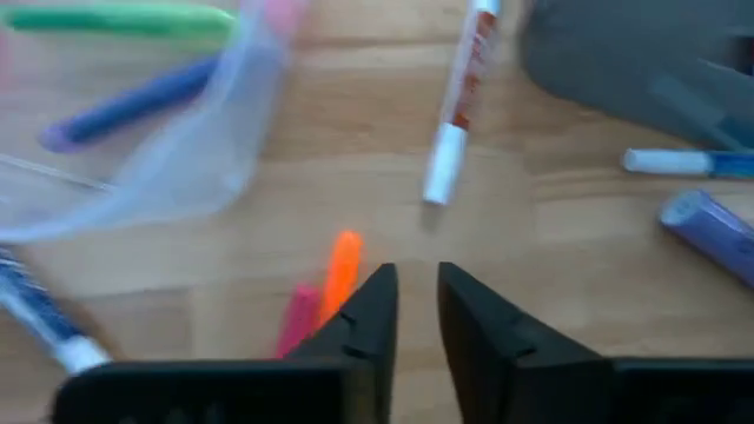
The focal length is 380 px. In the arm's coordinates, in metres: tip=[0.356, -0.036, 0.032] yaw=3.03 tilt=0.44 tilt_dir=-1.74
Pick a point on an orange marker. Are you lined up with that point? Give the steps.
Orange marker: pixel (342, 270)
Where the gripper would land: (406, 267)
Offset right in the picture: about -0.025 m
Offset up in the picture: about -0.001 m
Picture right, in the arm's axes = (cos(yaw), sin(yaw)) = (cos(3.03), sin(3.03)) = (-0.994, 0.111)
Picture up, in the arm's axes = (-sin(yaw), cos(yaw)) = (-0.111, -0.994)
Move = offset right * picture right + offset up * picture up = -0.025 * (-0.994, 0.111) + (-0.001) * (-0.111, -0.994) = (0.025, -0.002) m
New position = tip + move = (0.356, -0.036) + (0.025, -0.002) = (0.381, -0.038) m
Distance to move = sqrt(0.025^2 + (-0.002)^2) = 0.025 m
Lined up (within 0.02 m)? 0.025 >= 0.02, so no
